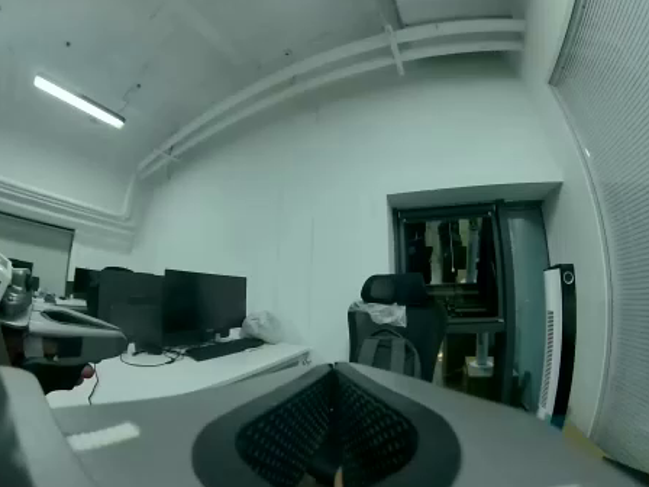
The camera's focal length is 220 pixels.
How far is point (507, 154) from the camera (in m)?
1.08
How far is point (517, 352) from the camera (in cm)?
118.4
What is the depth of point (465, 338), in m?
1.96
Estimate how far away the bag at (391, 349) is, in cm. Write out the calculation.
True span: about 24.3 cm
Opposite edges: (362, 342), (417, 357)
Span in pixels = sqrt((417 - 362)^2 + (357 - 342)^2) = 57 px
Distance from the camera = focal length * true span / span in pixels = 220 * 24.3 / 57 = 93.8 cm
